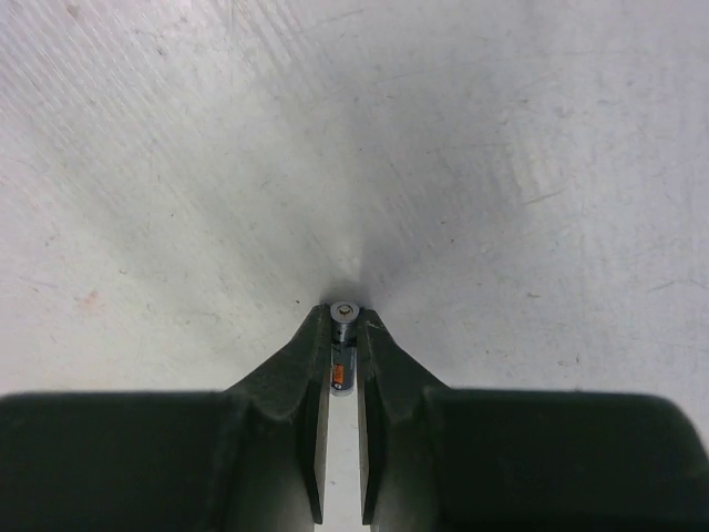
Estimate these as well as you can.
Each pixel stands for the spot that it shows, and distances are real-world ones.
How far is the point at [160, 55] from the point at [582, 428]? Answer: 11.4 cm
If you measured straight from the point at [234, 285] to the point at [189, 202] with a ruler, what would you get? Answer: 3.3 cm
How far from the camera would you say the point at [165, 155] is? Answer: 12.0 cm
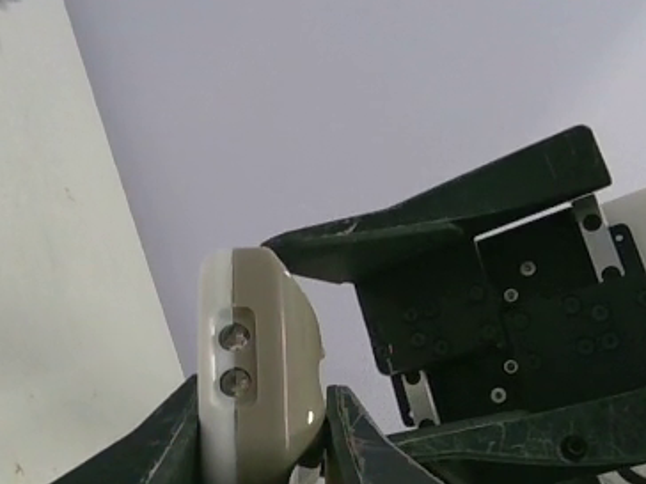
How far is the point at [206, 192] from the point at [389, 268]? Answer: 65.1 cm
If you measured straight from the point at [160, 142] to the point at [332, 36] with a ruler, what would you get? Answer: 24.9 cm
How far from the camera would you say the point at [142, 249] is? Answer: 84.4 cm
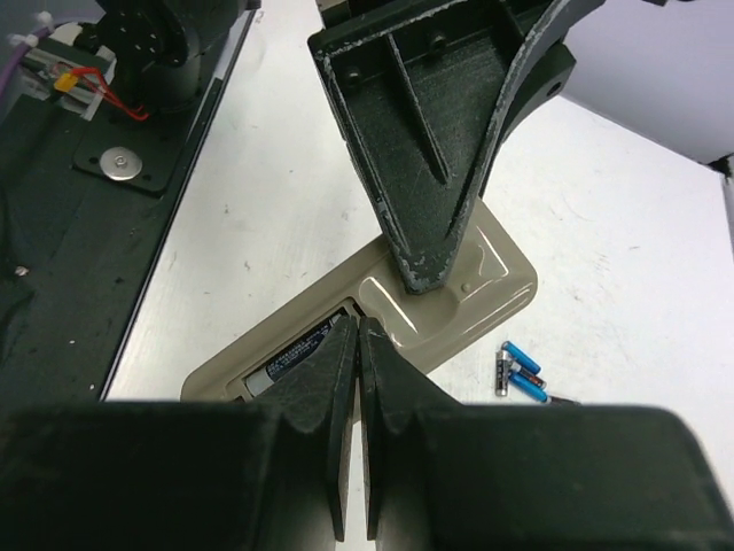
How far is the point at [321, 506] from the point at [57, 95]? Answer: 42.0 cm
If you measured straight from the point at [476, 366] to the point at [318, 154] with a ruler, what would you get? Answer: 25.2 cm
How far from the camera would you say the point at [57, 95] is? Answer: 36.0 cm
